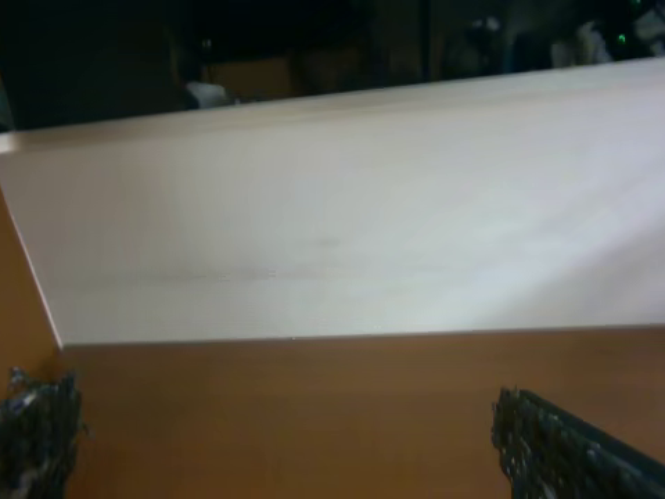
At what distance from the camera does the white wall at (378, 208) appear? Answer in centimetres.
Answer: Looks like 69.5 cm.
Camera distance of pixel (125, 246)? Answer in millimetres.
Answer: Looks like 732 mm.
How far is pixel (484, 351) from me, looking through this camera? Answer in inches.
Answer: 28.0 in or so.
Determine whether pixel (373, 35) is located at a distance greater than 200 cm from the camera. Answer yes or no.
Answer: No
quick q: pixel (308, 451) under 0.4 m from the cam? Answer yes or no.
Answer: No
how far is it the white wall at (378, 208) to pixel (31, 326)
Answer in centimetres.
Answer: About 62.2 cm.
